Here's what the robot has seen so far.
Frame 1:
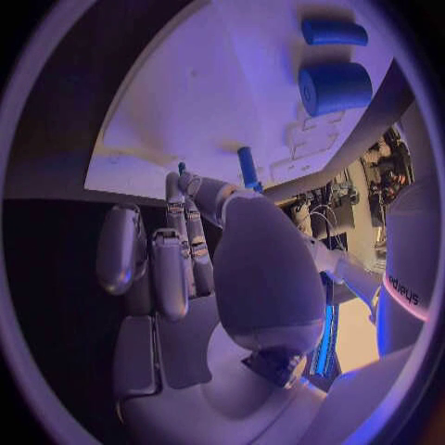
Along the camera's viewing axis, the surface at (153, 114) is 7.4 centimeters out.
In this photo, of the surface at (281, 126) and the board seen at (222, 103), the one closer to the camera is the board seen at (222, 103).
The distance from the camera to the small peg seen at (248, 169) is 13.0 centimeters.
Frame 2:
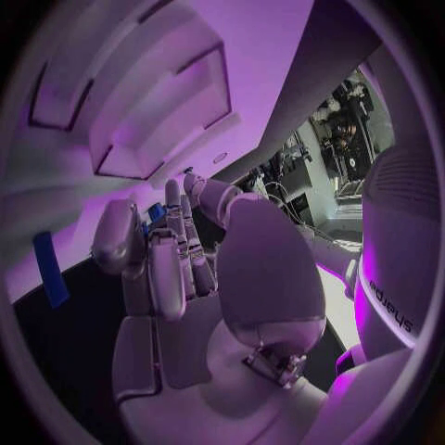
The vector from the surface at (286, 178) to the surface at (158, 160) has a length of 165.7 centimeters.
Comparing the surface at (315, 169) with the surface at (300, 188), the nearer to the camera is the surface at (300, 188).
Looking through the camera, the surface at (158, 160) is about 7.0 centimeters away.
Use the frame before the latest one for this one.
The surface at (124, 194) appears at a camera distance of 17.2 centimeters.
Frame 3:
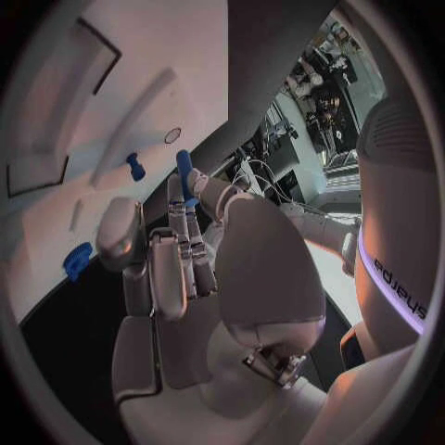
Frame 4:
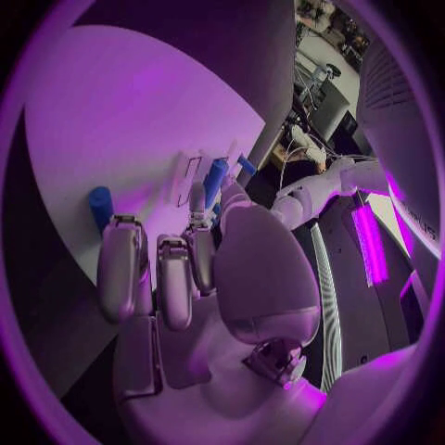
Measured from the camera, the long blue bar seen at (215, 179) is 14.5 centimeters away.
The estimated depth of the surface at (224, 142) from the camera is 16.2 centimeters.
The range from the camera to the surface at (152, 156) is 8.4 centimeters.
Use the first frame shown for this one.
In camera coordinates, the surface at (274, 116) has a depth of 10.5 centimeters.
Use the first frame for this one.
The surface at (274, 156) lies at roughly 18.1 centimeters from the camera.
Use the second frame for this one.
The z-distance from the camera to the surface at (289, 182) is 139.1 centimeters.
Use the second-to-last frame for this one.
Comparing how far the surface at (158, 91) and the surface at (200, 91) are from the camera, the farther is the surface at (200, 91).
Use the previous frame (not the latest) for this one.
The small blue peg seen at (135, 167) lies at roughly 9.8 centimeters from the camera.
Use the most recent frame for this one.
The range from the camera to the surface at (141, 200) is 9.9 centimeters.
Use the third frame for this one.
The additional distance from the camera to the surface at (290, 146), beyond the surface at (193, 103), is 117.1 centimeters.
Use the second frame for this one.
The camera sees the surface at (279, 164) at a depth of 62.3 centimeters.
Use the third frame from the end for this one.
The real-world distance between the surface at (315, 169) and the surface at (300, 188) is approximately 176.4 centimeters.
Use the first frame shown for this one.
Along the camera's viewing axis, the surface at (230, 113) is 9.5 centimeters out.
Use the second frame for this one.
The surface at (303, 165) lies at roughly 129.6 centimeters from the camera.
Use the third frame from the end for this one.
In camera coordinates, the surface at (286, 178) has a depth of 140.4 centimeters.
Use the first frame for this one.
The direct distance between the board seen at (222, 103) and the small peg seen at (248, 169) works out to 6.3 centimeters.
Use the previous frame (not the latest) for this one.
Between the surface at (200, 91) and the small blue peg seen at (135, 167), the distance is 8.5 centimeters.
